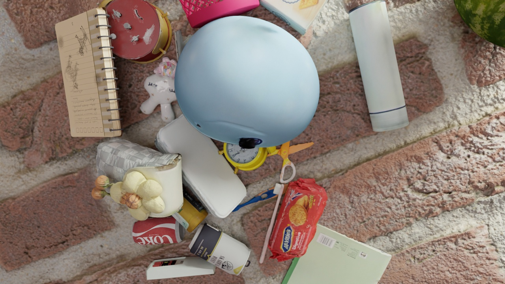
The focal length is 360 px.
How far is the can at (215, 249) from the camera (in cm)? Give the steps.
Edge pixels: (194, 235), (248, 264)
Physical size ≈ 12.4 cm
Size in the image = √((248 - 194)² + (264 - 235)²) = 61 px
Depth = focal length · physical size / size in the image = 360 · 12.4 / 61 = 73.2 cm
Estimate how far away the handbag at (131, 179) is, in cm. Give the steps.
Edge pixels: (91, 192), (182, 192)
Physical size ≈ 16.0 cm
Size in the image = 182 - 91 = 91 px
Depth = focal length · physical size / size in the image = 360 · 16.0 / 91 = 63.3 cm
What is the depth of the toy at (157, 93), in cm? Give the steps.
Edge pixels: (167, 57), (163, 121)
Physical size ≈ 12.4 cm
Size in the image = √((167 - 163)² + (121 - 57)²) = 64 px
Depth = focal length · physical size / size in the image = 360 · 12.4 / 64 = 69.8 cm
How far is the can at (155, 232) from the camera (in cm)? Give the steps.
Edge pixels: (131, 233), (184, 229)
Physical size ≈ 10.8 cm
Size in the image = √((184 - 131)² + (233 - 229)²) = 53 px
Depth = focal length · physical size / size in the image = 360 · 10.8 / 53 = 73.4 cm
